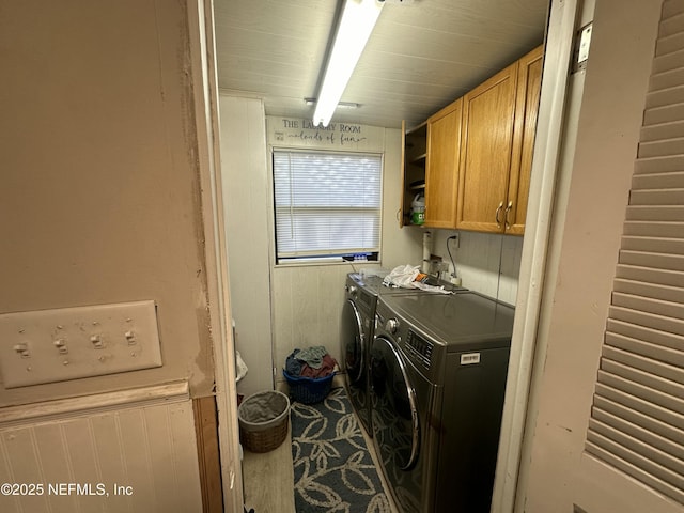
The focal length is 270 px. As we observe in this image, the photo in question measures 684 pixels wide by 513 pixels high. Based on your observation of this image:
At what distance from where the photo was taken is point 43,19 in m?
0.45

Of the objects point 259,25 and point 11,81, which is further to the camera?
point 259,25

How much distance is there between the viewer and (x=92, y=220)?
515mm

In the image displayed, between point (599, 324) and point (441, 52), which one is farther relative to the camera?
point (441, 52)

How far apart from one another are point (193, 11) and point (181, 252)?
18.0 inches

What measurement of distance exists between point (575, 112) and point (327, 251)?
211 cm

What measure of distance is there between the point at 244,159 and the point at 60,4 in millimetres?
1523

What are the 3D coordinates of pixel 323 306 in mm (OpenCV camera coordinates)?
(-180, 477, 2594)

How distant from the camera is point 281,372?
2.58 m

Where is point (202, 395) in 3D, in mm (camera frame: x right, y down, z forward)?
(-317, 317, 613)

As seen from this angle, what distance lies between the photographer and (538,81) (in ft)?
3.84

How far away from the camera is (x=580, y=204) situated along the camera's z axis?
21.9 inches

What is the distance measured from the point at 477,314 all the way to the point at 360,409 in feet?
4.01

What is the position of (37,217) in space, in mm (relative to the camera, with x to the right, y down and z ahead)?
(-556, -71, 494)

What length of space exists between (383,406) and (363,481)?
53 cm

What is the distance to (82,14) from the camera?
0.46m

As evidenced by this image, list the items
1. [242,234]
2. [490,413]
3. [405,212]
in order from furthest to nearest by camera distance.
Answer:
[405,212], [242,234], [490,413]

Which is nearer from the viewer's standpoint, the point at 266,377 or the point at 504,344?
the point at 504,344

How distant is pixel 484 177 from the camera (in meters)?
1.49

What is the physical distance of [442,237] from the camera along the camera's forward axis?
94.4 inches

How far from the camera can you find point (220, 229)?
0.61 metres

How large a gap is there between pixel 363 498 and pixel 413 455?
2.08ft

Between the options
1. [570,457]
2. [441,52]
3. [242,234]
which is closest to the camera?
[570,457]
